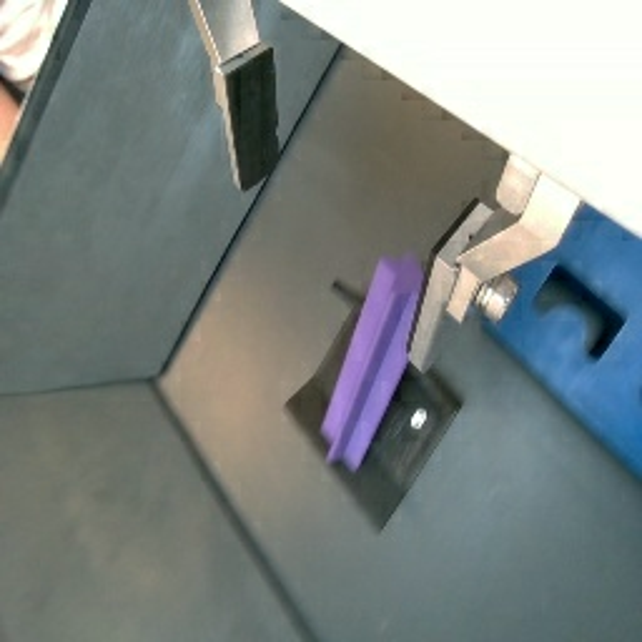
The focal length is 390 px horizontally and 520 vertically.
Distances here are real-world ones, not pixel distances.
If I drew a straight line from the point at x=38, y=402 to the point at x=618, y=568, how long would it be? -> I get 57.3 cm.
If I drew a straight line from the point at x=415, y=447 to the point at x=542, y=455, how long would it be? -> I get 10.1 cm.
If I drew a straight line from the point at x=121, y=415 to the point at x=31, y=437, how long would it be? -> I get 9.2 cm.
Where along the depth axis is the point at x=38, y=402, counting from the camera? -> 45.0 cm from the camera.
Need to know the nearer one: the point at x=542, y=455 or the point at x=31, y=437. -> The point at x=542, y=455 is nearer.
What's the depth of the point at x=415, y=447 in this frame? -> Estimated at 34.8 cm.
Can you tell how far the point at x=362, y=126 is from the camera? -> It's about 39.9 cm away.
